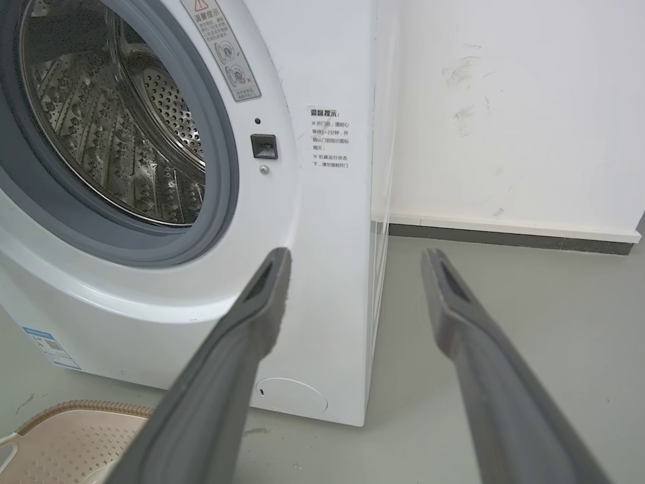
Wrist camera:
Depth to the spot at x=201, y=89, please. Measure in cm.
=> 28.4
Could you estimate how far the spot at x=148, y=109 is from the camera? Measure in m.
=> 0.755
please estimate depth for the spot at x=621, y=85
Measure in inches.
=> 25.1
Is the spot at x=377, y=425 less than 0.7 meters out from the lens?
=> yes
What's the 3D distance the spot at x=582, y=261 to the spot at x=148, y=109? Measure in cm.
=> 115.6
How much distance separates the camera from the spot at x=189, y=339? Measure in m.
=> 0.486
